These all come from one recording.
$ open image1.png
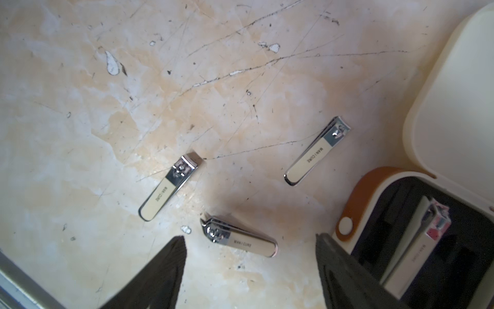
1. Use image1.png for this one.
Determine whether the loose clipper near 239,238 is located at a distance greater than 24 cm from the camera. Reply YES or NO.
NO
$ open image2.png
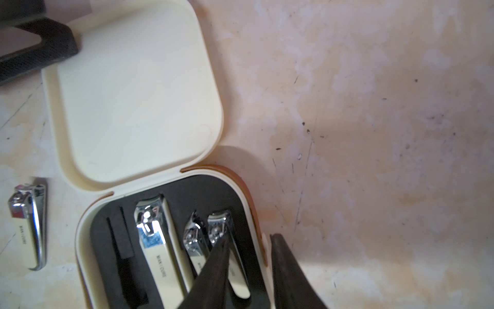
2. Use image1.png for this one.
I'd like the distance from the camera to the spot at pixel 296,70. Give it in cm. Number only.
13.2
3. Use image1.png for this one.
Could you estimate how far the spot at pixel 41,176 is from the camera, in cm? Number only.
12.9
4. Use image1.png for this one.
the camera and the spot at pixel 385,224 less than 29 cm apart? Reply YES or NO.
YES
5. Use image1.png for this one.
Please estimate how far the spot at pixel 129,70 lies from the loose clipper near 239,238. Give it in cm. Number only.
14.3
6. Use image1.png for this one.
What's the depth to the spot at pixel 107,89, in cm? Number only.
12.9
